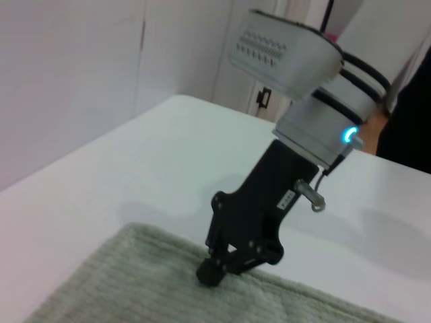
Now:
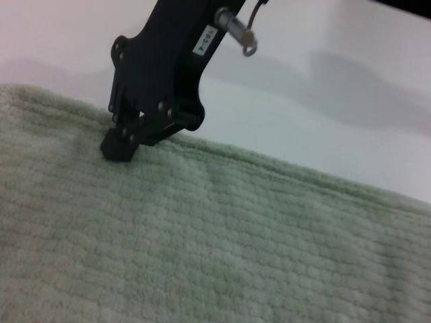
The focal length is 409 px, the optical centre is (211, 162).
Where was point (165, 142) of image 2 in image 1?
[247, 276]
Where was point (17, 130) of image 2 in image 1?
[140, 258]
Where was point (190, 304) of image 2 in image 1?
out of view
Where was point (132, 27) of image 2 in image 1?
[216, 182]
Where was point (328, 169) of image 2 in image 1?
[385, 313]
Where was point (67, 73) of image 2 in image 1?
[170, 216]
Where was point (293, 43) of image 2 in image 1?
[347, 200]
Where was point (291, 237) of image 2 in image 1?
out of view
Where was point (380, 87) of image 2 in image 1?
[426, 244]
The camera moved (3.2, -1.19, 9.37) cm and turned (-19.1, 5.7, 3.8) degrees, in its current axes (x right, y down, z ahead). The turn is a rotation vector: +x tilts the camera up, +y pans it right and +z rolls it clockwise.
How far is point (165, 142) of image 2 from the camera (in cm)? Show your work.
Same point in image 1: (247, 276)
Lens distortion: small
With the camera's turn undone = (247, 276) rotated by (19.1, -5.7, -3.8) degrees = (208, 135)
Disparity in x = 208 - 165 = 43 px
Pixels from centre = 208 - 211 = -3 px
Depth = (focal length * move right - pixels from centre * move ahead) / disparity = (409 * 3.2 - (-3) * 9.37) / 43 = (1308.8 - (-28.11)) / 43 = 1336.91 / 43 = 31.1 cm
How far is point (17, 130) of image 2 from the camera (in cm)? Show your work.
Same point in image 1: (140, 258)
Lens distortion: small
With the camera's turn undone = (140, 258) rotated by (19.1, -5.7, -3.8) degrees = (101, 126)
Disparity in x = 101 - 17 = 84 px
Pixels from centre = 101 - 211 = -110 px
Depth = (focal length * move right - pixels from centre * move ahead) / disparity = (409 * 3.2 - (-110) * 9.37) / 84 = (1308.8 - (-1030.7)) / 84 = 2339.5 / 84 = 27.9 cm
